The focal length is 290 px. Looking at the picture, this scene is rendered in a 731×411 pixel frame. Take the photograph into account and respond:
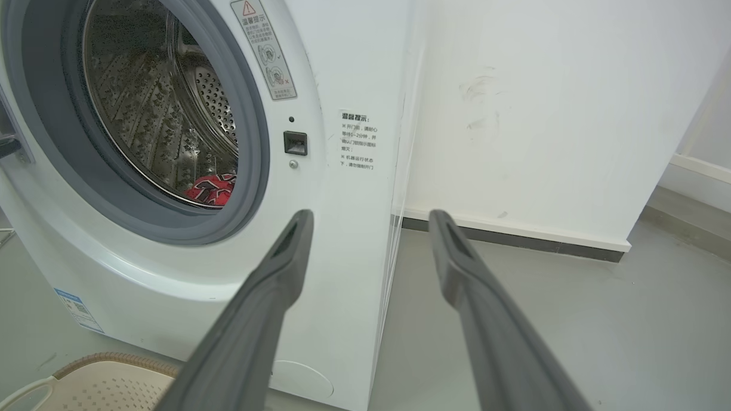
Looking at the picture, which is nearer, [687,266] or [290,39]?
[290,39]

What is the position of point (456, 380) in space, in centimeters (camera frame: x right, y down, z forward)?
(17.9, 34.6, 57.8)

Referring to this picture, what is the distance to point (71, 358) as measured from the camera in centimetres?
56.3

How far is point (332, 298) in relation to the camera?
35.4cm

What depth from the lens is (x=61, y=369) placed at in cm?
39.4

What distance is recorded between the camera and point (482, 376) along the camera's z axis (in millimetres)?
67

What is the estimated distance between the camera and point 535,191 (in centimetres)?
84.7

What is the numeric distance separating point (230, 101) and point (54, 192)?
36.2 centimetres

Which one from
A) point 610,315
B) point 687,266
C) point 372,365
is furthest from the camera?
point 687,266

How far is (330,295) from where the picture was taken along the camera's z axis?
0.35 m

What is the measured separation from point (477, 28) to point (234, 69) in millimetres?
654

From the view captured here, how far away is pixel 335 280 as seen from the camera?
1.104ft

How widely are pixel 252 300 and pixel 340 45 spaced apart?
0.652ft

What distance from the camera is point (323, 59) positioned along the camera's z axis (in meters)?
0.22

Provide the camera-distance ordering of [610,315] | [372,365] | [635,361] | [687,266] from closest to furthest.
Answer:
[372,365] < [635,361] < [610,315] < [687,266]

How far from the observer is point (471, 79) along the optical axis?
2.466 feet

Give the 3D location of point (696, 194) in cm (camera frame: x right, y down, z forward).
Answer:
(136.1, -4.5, 113.5)

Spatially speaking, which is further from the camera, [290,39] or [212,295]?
[212,295]

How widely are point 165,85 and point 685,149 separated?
178.9 centimetres

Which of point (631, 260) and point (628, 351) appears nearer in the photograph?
point (628, 351)

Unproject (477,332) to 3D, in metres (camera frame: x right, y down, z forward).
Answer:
(0.027, 0.030, 0.070)

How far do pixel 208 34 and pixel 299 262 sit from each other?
254 mm

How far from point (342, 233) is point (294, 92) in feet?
0.46
